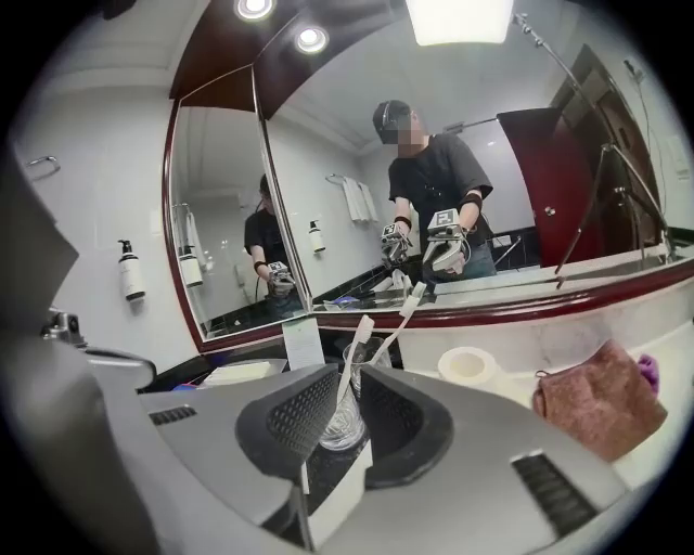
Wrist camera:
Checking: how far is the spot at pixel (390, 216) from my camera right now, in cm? Looks like 159.0 centimeters.
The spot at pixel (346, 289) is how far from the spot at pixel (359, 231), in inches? roughly 21.1 inches
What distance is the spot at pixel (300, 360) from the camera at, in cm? The depth is 33.6 centimeters.
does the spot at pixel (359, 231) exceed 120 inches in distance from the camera no
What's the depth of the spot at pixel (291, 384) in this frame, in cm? 7.5 centimeters.
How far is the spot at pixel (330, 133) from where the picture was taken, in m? Maybe 1.147 meters.
